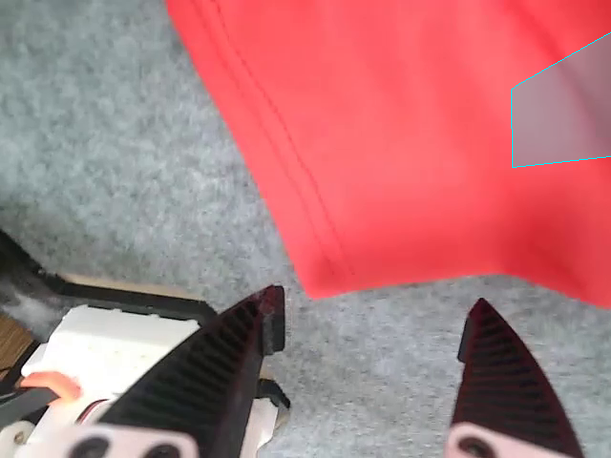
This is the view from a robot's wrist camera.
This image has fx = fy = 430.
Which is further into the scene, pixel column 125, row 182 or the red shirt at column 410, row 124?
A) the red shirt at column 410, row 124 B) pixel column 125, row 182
B

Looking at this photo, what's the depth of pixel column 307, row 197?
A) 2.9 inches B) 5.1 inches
B

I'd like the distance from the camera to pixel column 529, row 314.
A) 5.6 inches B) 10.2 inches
A

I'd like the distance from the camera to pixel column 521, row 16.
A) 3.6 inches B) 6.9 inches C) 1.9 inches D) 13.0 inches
A

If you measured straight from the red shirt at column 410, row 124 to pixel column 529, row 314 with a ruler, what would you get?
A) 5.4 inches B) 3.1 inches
B

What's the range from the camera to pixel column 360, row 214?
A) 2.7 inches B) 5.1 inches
B

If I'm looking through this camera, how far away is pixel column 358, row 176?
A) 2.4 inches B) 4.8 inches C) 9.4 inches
B

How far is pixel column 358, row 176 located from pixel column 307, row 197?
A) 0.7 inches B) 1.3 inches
A

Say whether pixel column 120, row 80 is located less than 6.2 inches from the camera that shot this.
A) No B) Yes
B

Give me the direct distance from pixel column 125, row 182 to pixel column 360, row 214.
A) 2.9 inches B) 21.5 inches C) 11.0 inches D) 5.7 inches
A

